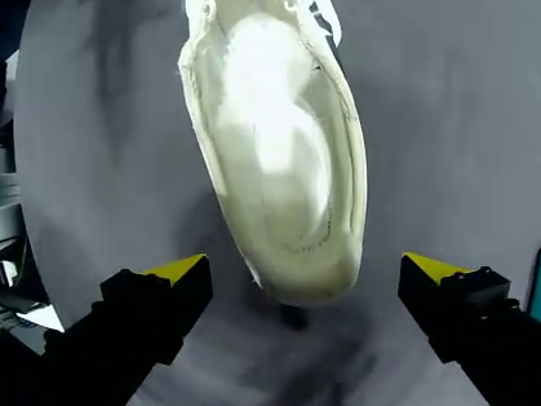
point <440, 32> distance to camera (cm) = 18
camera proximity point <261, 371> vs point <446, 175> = point <446, 175>
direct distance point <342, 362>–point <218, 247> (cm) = 17
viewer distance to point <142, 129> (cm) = 22
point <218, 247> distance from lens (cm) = 23
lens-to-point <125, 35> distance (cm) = 20
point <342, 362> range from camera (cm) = 24
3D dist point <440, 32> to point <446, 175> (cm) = 13
